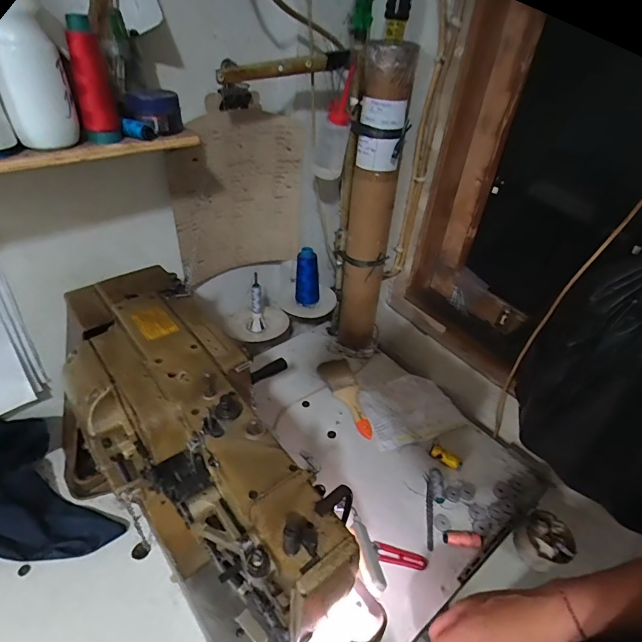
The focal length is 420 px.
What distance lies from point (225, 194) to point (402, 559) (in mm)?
672

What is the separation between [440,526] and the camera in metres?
0.68

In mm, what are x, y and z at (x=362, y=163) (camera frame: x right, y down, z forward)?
(71, -269, 714)

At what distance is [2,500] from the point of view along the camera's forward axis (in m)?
0.59

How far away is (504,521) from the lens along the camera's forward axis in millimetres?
696

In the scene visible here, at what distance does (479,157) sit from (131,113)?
0.57m

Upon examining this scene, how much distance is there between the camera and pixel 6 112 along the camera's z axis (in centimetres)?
41.7

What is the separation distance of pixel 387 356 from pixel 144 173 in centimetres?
62.6

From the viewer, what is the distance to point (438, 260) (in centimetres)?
89.7

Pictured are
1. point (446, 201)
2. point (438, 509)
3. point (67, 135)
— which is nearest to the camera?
point (67, 135)

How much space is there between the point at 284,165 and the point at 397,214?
251 millimetres

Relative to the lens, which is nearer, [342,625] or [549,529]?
[342,625]

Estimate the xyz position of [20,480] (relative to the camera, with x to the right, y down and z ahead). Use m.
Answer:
(-0.453, 0.241, 0.631)

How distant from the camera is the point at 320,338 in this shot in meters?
1.00

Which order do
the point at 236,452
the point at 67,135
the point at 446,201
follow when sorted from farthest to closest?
the point at 446,201 → the point at 67,135 → the point at 236,452

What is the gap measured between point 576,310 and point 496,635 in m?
0.39

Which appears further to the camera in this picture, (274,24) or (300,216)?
(300,216)

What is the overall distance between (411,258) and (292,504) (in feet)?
2.03

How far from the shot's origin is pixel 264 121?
2.295 feet

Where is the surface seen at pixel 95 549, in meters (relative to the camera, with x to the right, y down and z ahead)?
(-0.331, 0.334, 0.613)

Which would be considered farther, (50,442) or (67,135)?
(50,442)

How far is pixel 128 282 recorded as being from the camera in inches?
24.05

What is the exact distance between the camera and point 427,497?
70.8 cm
